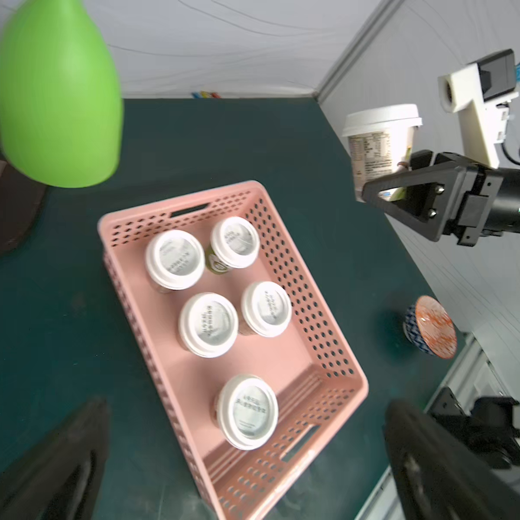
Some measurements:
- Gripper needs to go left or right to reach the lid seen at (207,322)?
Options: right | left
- left
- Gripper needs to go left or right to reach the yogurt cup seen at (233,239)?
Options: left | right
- left
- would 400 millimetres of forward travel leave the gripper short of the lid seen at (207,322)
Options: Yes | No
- No
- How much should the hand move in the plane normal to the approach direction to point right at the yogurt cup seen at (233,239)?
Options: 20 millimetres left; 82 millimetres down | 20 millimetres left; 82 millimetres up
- 20 millimetres left; 82 millimetres down
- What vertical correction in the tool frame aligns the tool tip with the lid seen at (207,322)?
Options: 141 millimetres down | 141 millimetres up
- 141 millimetres down
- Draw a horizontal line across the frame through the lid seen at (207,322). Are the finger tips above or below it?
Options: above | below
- below
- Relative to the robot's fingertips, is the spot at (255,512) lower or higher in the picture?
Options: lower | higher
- lower
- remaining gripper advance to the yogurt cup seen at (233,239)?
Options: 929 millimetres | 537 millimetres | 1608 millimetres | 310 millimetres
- 310 millimetres
